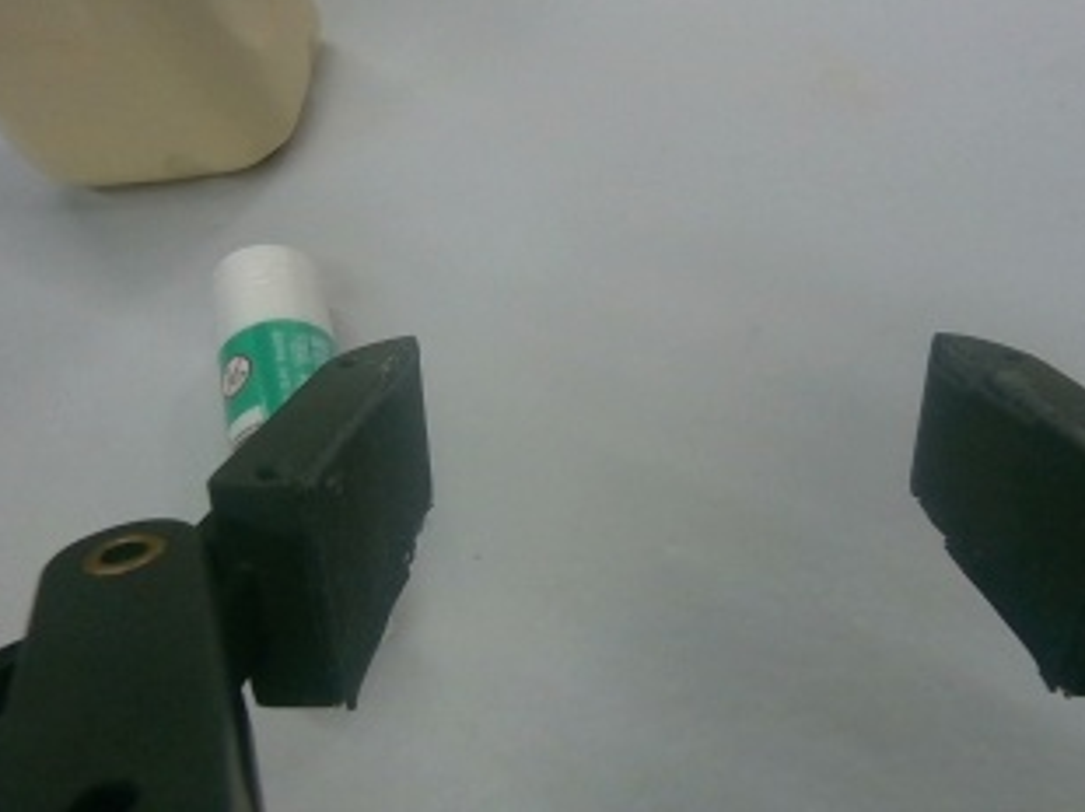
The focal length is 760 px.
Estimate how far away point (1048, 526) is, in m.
0.08
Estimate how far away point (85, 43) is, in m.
0.18
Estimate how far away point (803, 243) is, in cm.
19.6
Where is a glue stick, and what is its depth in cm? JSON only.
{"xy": [278, 341], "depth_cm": 16.3}
